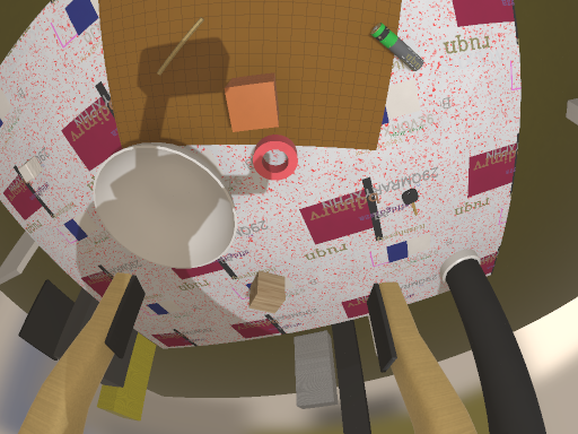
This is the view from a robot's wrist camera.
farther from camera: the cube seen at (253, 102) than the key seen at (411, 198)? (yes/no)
No.
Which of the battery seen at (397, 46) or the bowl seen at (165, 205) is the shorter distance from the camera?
battery
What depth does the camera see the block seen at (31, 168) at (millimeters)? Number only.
308
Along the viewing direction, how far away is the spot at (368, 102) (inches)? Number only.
11.9
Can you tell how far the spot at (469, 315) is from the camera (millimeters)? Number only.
394
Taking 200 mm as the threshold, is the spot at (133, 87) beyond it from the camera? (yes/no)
Yes.
